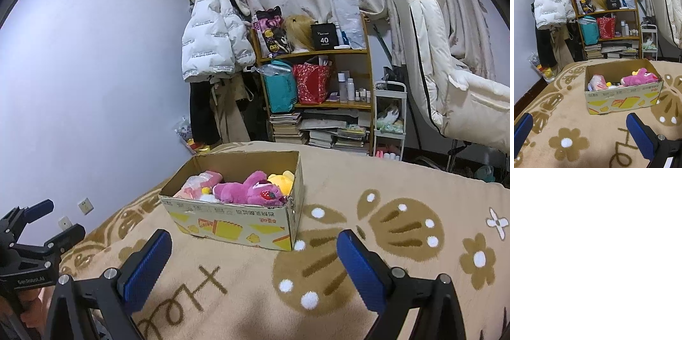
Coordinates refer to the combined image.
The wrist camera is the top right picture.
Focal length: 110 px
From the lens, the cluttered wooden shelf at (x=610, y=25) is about 1.091 m away.
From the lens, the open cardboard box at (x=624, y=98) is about 0.321 m away.
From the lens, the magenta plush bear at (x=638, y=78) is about 0.309 m away.
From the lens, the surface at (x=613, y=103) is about 0.335 m away.
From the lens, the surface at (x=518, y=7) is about 0.819 m away.
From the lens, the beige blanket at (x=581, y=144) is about 0.277 m away.
